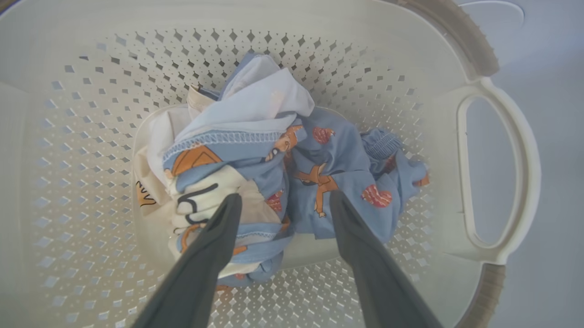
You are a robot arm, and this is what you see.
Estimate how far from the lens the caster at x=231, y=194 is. There isn't a caster in this view.
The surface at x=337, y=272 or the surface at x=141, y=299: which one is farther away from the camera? As for the surface at x=337, y=272 and the surface at x=141, y=299, the farther away is the surface at x=337, y=272.
